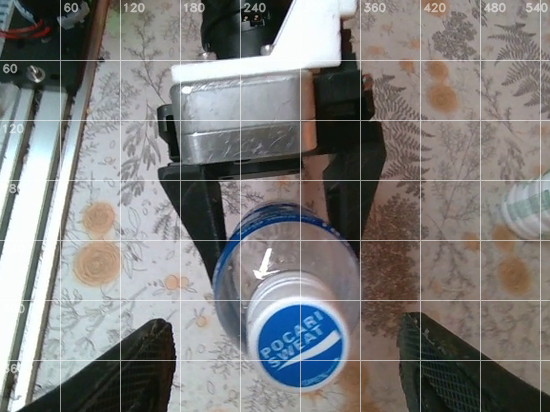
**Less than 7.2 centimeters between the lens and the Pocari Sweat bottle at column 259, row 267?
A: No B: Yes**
A

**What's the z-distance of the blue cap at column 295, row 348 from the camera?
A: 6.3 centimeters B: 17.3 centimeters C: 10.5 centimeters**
C

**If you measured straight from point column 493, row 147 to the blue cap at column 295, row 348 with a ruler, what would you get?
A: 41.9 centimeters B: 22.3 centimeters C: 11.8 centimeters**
A

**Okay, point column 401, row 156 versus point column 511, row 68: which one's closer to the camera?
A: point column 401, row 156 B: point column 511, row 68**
A

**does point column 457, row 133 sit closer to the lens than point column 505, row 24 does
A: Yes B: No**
A

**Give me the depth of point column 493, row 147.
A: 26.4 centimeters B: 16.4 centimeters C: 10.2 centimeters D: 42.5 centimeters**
D

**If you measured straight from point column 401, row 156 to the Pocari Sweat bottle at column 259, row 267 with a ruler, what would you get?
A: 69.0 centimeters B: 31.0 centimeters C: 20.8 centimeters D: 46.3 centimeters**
B

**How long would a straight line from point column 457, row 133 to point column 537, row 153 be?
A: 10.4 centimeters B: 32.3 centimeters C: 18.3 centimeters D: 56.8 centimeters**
A

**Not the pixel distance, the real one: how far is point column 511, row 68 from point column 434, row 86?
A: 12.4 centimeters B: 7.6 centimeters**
A

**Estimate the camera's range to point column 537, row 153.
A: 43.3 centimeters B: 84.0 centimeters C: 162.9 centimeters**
A

